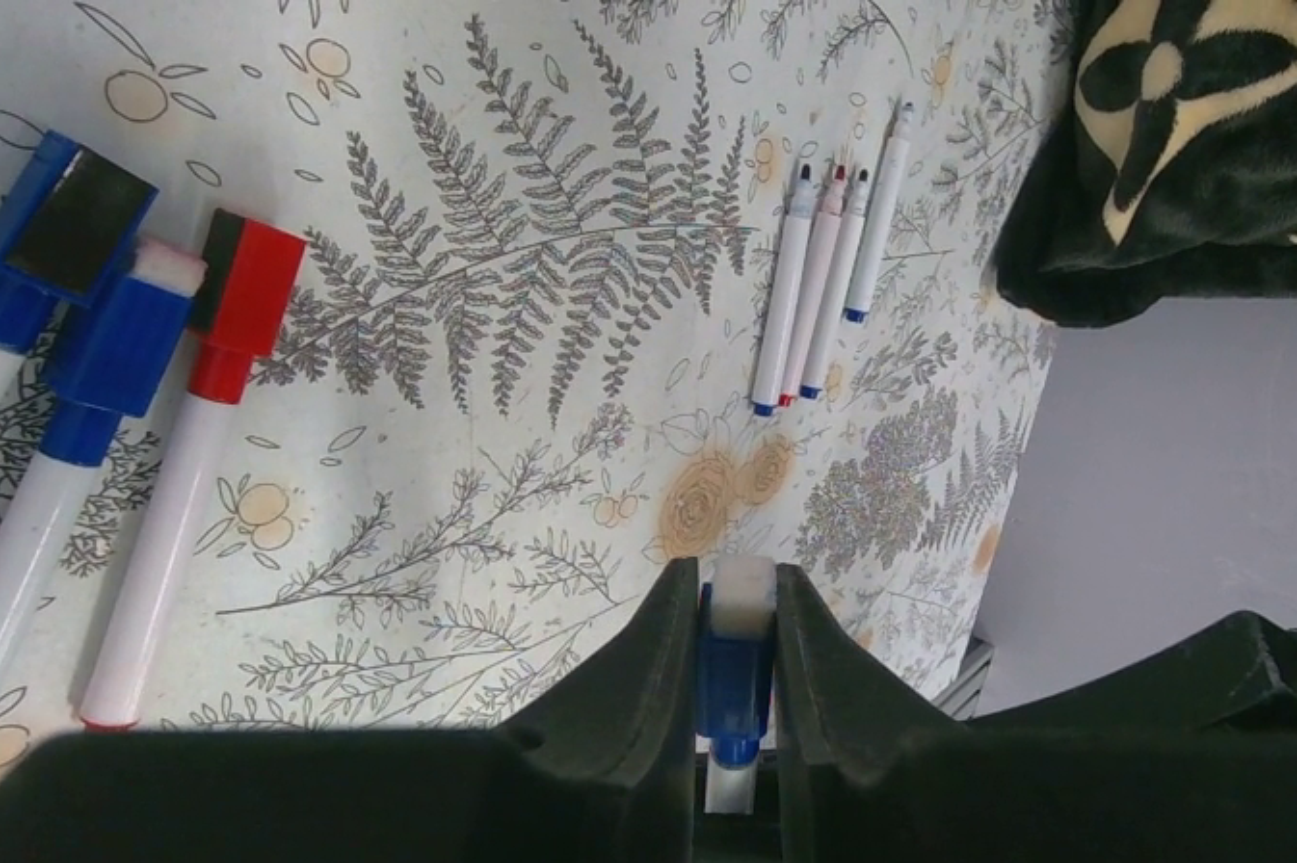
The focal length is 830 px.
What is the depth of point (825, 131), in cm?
28.8
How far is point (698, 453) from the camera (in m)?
0.293
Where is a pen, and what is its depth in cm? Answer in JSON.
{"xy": [895, 162], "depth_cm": 31.5}
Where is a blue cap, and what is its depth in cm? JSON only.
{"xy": [116, 341], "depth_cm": 13.6}
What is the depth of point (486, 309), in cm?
20.3
